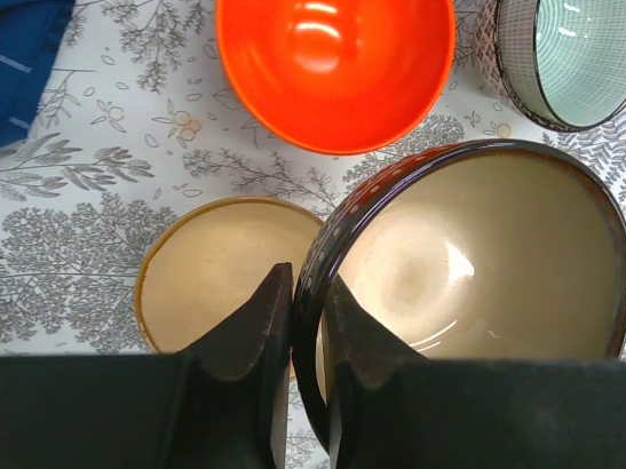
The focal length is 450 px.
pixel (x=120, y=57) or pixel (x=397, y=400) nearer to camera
pixel (x=397, y=400)
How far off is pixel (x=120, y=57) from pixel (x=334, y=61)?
0.122 m
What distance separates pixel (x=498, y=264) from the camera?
0.170 m
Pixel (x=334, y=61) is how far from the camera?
0.229 m
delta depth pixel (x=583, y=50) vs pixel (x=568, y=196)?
0.132 m
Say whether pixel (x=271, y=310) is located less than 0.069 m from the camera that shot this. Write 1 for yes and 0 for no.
0
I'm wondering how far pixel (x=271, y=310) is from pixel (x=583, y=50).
0.277 m
